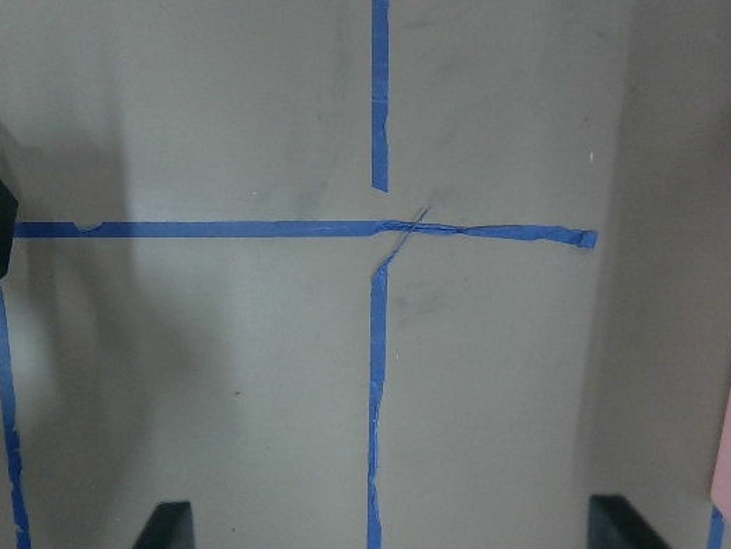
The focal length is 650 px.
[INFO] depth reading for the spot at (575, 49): 38.7 cm
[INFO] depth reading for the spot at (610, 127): 39.7 cm
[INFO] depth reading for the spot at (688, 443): 44.0 cm
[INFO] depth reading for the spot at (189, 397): 41.9 cm
